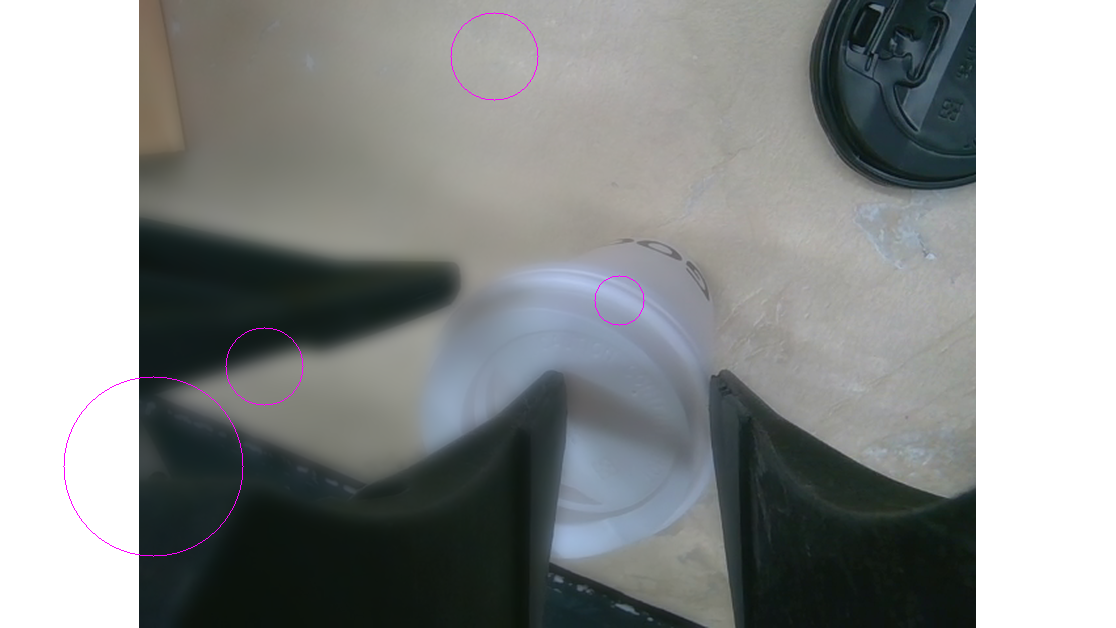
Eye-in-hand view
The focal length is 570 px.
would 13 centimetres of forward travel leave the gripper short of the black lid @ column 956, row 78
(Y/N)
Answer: N.
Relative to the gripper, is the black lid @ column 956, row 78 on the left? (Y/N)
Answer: N.
